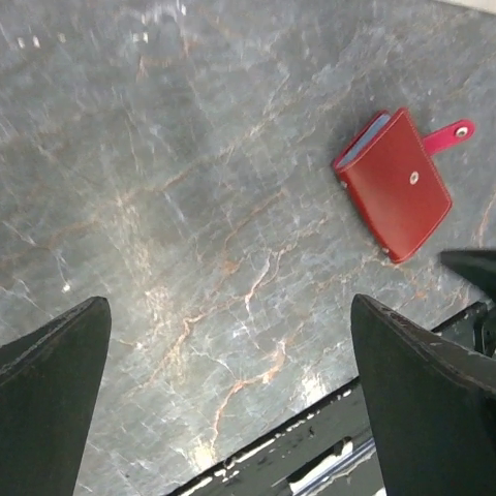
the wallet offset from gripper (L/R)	Right by 11.7 centimetres.
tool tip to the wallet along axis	18.5 centimetres.
